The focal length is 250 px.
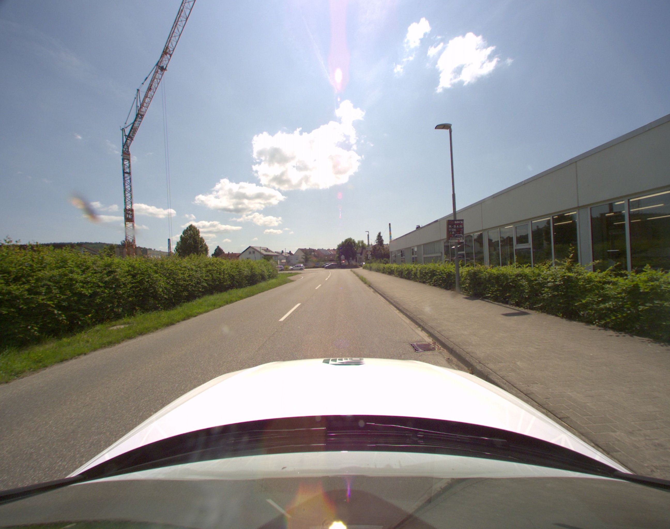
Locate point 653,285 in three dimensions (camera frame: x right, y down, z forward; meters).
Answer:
(4.75, 0.33, 3.79)

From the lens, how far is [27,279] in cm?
552

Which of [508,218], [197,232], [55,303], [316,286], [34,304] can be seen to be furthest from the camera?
[197,232]

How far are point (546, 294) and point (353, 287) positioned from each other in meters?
11.3

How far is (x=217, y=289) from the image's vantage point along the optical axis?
50.8ft

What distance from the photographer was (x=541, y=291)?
586cm

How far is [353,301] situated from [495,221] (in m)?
7.90

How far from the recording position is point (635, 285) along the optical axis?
396 centimetres

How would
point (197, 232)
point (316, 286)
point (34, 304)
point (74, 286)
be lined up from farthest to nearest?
1. point (197, 232)
2. point (316, 286)
3. point (74, 286)
4. point (34, 304)

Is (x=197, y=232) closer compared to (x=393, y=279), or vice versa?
(x=393, y=279)

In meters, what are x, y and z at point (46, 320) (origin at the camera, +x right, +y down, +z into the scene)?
(-7.29, 1.43, 6.24)

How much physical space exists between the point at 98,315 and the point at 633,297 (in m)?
12.3

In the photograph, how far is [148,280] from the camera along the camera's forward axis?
30.4 feet

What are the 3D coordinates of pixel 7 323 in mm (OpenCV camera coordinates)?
(-6984, 1250, 5268)

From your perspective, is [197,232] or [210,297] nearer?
[210,297]

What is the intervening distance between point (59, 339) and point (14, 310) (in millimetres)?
1249

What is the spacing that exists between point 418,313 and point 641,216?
18.0m

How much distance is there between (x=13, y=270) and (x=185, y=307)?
18.4ft

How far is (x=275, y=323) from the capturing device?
664 cm

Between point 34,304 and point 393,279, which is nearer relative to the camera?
point 34,304

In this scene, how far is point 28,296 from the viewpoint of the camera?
211 inches

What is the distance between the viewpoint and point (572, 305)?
5.16 meters

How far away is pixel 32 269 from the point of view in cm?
595
